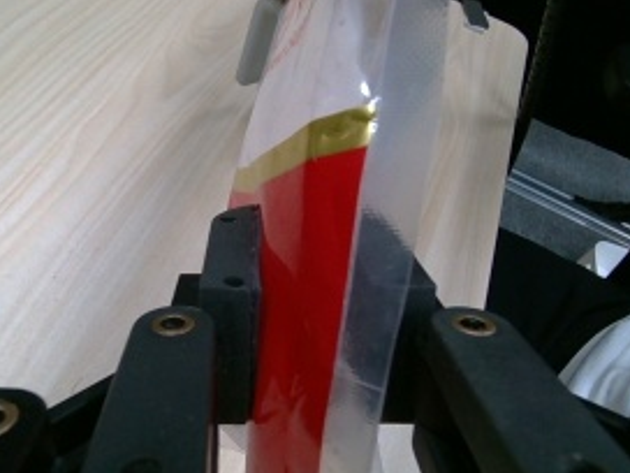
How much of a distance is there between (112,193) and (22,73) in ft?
0.379

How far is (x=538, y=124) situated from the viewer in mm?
1589

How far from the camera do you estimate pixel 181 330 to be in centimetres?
7.3

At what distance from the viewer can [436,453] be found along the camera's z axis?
0.076 meters

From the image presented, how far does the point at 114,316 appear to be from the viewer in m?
0.240

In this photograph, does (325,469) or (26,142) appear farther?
(26,142)

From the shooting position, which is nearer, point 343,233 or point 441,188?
point 343,233

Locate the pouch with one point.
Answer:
[330,182]

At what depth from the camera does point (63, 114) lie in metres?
0.303

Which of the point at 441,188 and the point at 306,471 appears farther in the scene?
the point at 441,188

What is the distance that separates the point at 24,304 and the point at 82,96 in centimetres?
15.1

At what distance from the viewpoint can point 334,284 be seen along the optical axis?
74 millimetres

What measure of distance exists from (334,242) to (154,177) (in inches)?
9.68

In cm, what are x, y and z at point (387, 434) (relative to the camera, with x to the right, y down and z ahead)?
(3.6, 9.8, 25.0)

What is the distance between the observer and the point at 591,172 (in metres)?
1.513

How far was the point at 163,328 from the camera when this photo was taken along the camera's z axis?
0.074 m

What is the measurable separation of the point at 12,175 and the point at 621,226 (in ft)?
4.887

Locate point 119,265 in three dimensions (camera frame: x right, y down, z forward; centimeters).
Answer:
(-10.3, 1.5, 25.7)
